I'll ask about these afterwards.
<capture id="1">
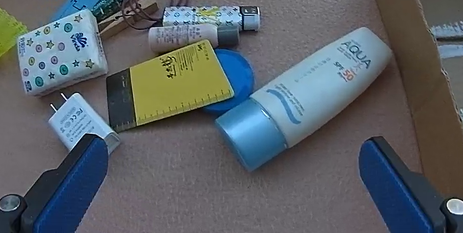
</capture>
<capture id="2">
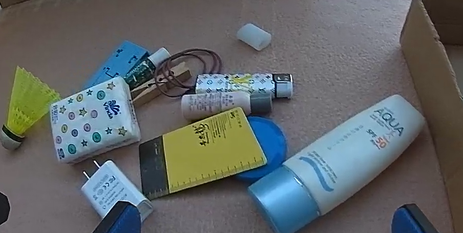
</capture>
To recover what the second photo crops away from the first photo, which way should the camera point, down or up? Down
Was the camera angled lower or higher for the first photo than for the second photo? Lower
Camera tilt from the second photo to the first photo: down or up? Down
